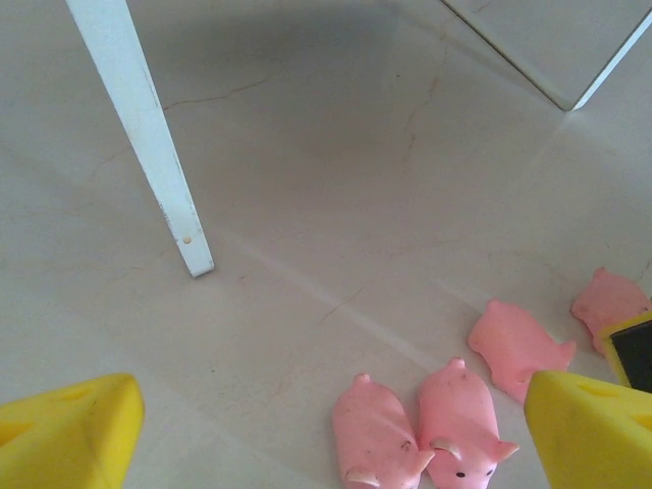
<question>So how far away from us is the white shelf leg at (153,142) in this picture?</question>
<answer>0.12 meters</answer>
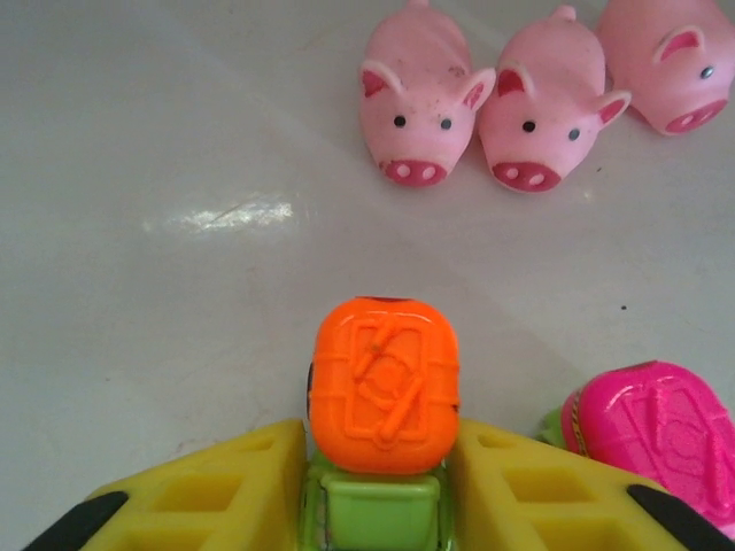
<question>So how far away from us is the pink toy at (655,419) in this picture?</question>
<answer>0.07 meters</answer>
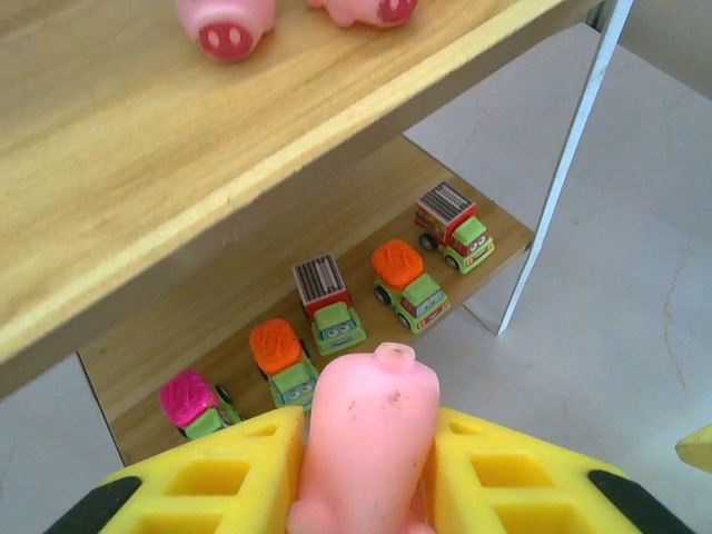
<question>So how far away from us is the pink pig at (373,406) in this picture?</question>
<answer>0.07 meters</answer>
